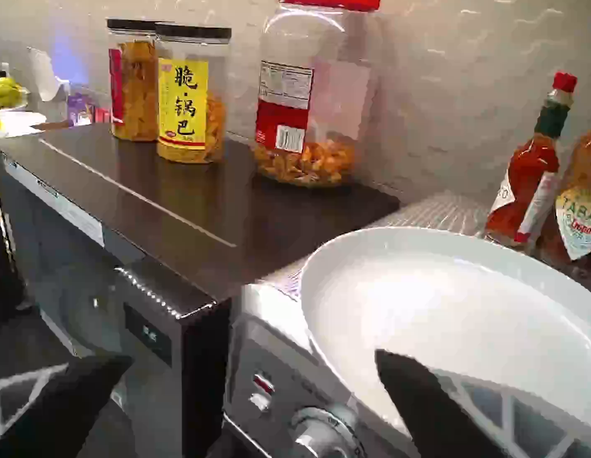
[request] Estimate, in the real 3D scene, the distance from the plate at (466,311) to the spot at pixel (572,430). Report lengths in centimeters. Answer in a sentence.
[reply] The estimated distance from the spot at pixel (572,430) to the plate at (466,311) is 17.7 centimetres.
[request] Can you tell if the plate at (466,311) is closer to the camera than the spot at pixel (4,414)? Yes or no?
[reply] No.
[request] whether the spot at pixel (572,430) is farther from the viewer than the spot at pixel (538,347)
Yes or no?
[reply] No.
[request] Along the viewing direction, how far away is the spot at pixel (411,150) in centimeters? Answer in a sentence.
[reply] The camera sees the spot at pixel (411,150) at a depth of 54.4 centimetres.
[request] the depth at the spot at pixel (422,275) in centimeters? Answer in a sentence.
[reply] The picture puts the spot at pixel (422,275) at a depth of 25.9 centimetres.
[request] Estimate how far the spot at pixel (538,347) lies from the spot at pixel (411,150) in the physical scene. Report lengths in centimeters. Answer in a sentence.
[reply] From the spot at pixel (411,150) to the spot at pixel (538,347) it is 36.8 centimetres.
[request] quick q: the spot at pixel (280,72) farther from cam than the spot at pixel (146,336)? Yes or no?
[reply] Yes.
